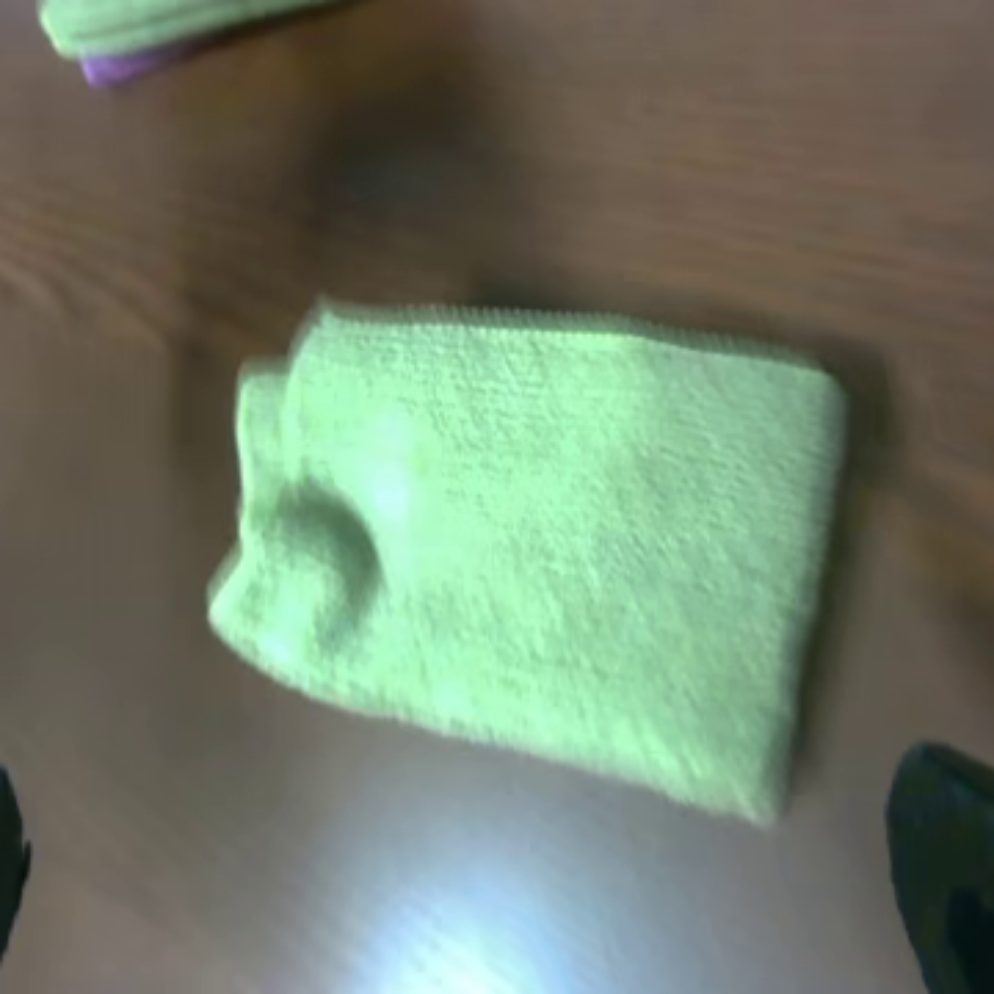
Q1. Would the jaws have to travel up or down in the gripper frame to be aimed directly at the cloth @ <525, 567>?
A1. down

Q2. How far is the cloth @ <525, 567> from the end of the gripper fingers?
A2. 0.127 m

